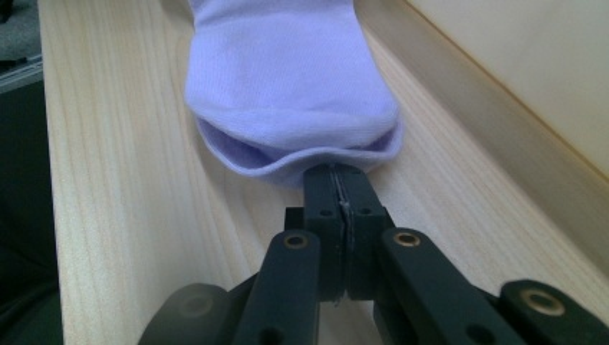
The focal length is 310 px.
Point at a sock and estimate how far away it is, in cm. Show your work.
Position in the image: (290, 101)
Endpoints: (186, 92), (389, 92)
Size in the image = 389 - 186 = 203 px
Actual size ≈ 7.5 cm
Depth = focal length · actual size / size in the image = 310 · 7.5 / 203 = 11.5 cm
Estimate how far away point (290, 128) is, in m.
0.083
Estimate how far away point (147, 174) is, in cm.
12.5
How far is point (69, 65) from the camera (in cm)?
15.8
